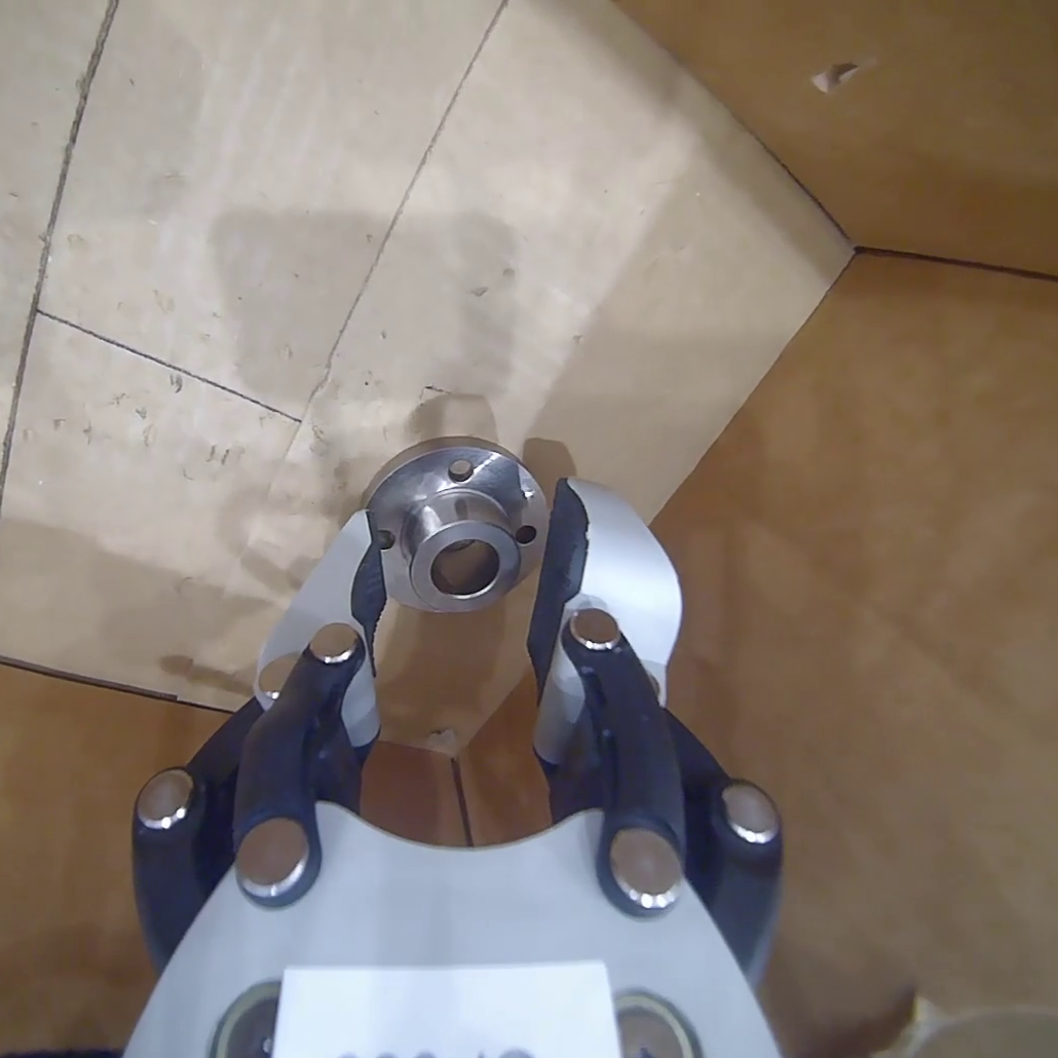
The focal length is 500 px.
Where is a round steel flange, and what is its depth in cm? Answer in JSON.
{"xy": [459, 514], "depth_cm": 12.2}
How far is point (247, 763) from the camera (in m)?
0.070
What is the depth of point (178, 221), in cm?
9.9
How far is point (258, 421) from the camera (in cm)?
12.3
